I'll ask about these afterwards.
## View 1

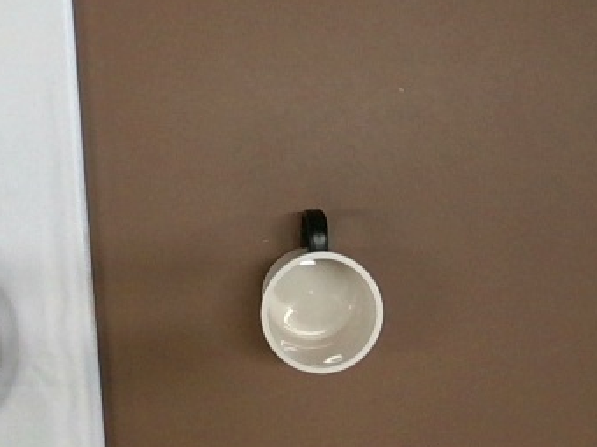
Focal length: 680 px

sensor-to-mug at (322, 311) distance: 24 inches
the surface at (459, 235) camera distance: 24 inches
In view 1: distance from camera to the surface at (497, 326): 25 inches
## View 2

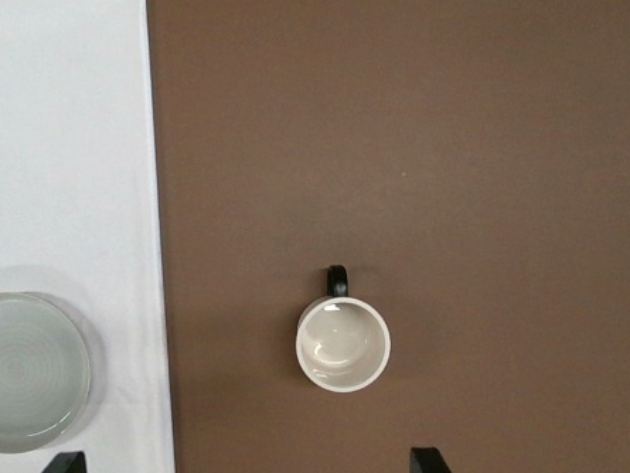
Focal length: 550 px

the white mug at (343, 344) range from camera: 25 inches
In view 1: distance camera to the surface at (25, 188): 23 inches
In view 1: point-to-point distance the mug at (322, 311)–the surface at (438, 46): 10 inches
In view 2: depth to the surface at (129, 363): 24 inches
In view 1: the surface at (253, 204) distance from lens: 24 inches
